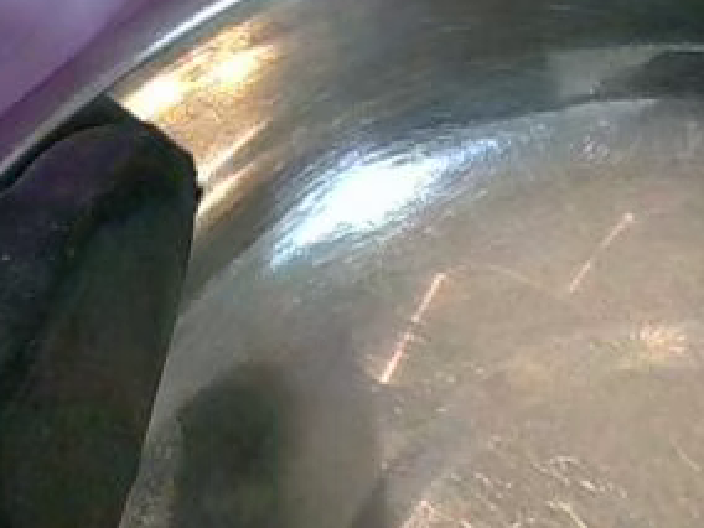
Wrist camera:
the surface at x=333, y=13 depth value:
108 mm
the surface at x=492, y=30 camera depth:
115 mm
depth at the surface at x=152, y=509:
108 mm
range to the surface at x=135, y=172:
87 mm
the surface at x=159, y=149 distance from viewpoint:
92 mm
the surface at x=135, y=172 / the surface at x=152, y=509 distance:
39 mm
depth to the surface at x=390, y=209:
119 mm
